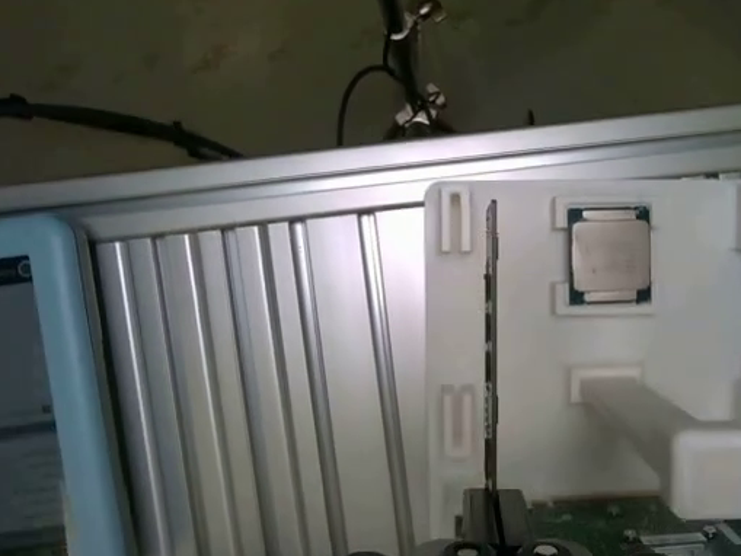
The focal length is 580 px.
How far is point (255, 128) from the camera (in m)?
1.16
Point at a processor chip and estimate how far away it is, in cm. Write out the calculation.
Pixel: (609, 237)
Endpoints: (608, 209), (610, 302)
Span in the image = √((610 - 608)² + (302 - 209)²) = 93 px
True span ≈ 5.0 cm
Distance from the camera = focal length × true span / span in the image = 580 × 5.0 / 93 = 31.2 cm
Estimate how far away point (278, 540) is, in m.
0.33
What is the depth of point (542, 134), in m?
0.33
